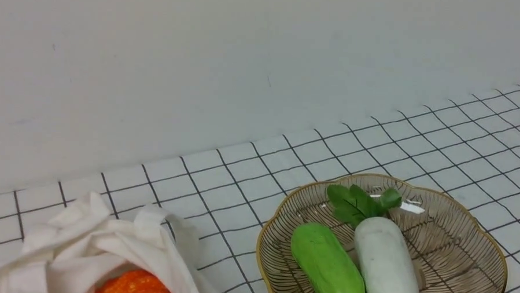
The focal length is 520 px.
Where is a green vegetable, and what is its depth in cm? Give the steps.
Position in the image: (323, 260)
Opposite edges: (308, 278), (347, 255)
Apparent size = √((347 - 308)² + (278 - 255)²) = 45 px
Physical size ≈ 4.3 cm
Depth = focal length × physical size / apparent size = 520 × 4.3 / 45 = 49.7 cm
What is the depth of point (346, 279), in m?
0.47
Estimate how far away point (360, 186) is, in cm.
60.1
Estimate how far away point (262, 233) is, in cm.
52.2
